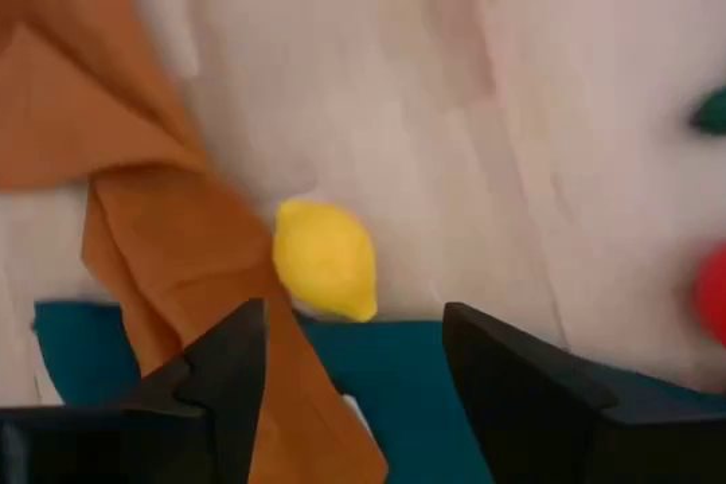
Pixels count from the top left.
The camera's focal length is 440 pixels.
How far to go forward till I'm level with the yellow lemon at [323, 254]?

It's 7.1 cm.

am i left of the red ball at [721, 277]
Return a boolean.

True

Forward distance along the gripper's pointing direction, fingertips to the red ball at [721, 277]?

Something like 5.8 cm.

